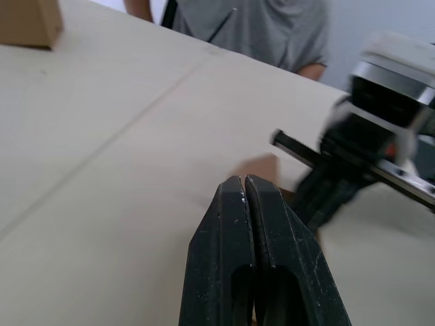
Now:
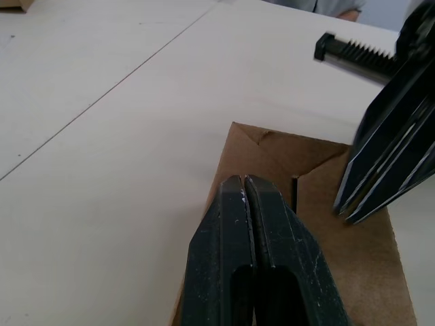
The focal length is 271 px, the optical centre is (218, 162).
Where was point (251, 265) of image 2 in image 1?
on the gripper
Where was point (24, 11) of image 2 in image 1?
[51, 49]
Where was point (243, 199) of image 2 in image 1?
on the gripper
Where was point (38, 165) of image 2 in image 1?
[75, 189]
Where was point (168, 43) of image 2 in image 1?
[173, 91]
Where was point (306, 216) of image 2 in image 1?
hidden
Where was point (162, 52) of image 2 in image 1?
[169, 99]
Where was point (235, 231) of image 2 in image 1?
on the gripper
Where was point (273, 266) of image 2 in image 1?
on the gripper
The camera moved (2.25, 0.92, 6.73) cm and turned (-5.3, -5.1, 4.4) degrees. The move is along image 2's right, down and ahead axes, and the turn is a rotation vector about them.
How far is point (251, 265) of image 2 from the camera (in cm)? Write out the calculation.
Same point in image 1: it moves with the camera, so can't triangulate
Depth by eye ≈ 5.7 cm
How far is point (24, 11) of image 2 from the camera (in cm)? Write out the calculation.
Same point in image 1: (51, 49)
Lens distortion: small
Without the rotation = (51, 49) rotated by (5.3, 5.1, -4.4) degrees = (68, 37)
Disparity in x = 68 − 24 = 44 px
Pixels from centre = 68 − 218 = -150 px
Depth = (focal length × move right − pixels from centre × move ahead) / disparity = (271 × 2.25 − (-150) × 6.73) / 44 = (609.75 − (-1009.5)) / 44 = 1619.25 / 44 = 36.8 cm
